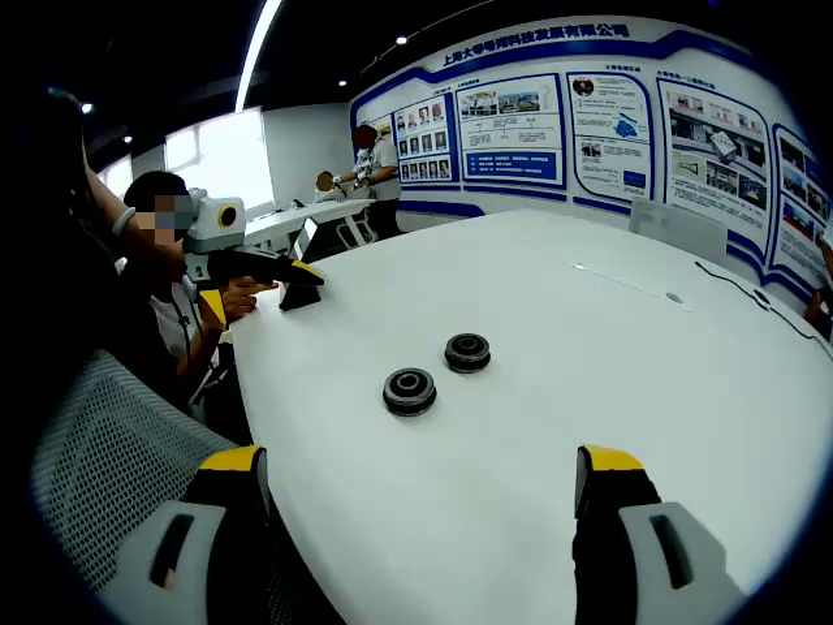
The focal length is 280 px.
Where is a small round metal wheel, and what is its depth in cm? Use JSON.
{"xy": [409, 393], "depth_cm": 21.4}
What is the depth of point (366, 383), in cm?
25.6
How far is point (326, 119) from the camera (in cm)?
329.3
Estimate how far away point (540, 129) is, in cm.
172.7
